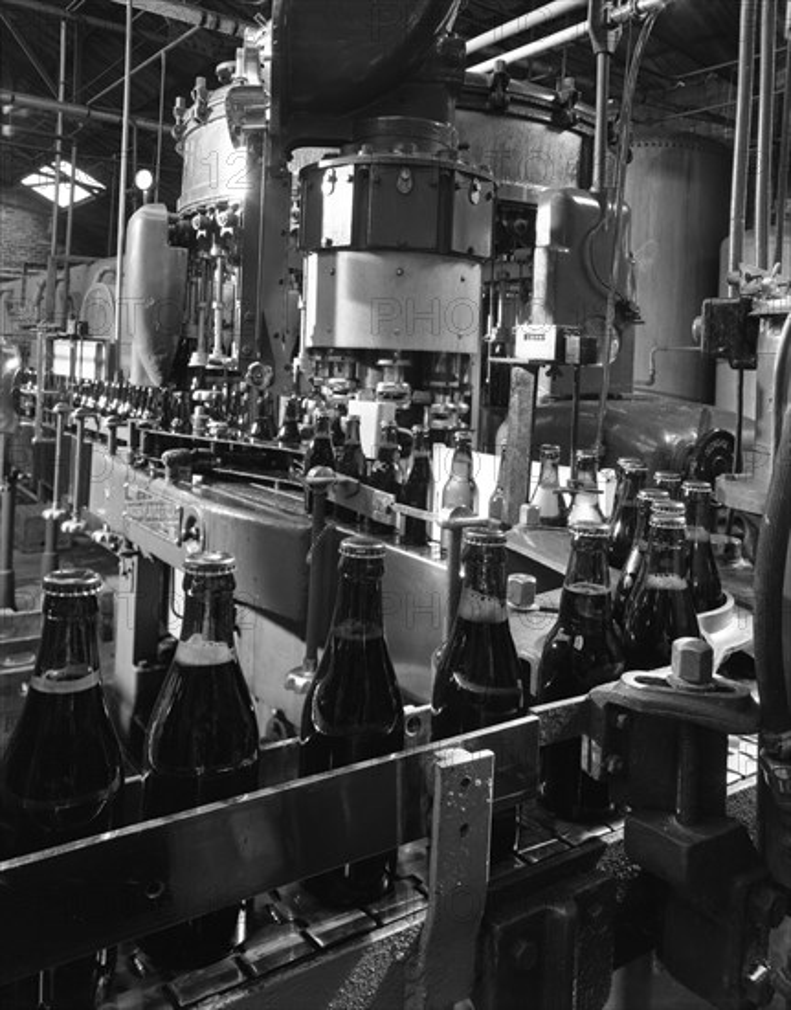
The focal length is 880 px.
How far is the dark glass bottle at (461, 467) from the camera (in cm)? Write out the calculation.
Opposite edges: (464, 431), (458, 513)
True size ~ 17.5 cm
Apparent size = sqrt((464 - 458)**2 + (513 - 431)**2) = 82 px
Distance = focal length * true size / apparent size = 880 * 17.5 / 82 = 187.8 cm
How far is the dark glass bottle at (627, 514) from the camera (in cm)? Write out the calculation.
Opposite edges: (633, 458), (616, 569)
True size ~ 18.2 cm
Apparent size = sqrt((633 - 616)**2 + (569 - 458)**2) = 112 px
Distance = focal length * true size / apparent size = 880 * 18.2 / 112 = 143.0 cm
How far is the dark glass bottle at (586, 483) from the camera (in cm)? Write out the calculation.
Opposite edges: (582, 449), (588, 523)
True size ~ 13.2 cm
Apparent size = sqrt((588 - 582)**2 + (523 - 449)**2) = 74 px
Distance = focal length * true size / apparent size = 880 * 13.2 / 74 = 157.0 cm
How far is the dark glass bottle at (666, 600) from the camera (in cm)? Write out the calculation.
Opposite edges: (661, 510), (661, 668)
True size ~ 17.1 cm
Apparent size = 668 - 510 = 158 px
Distance = focal length * true size / apparent size = 880 * 17.1 / 158 = 95.2 cm
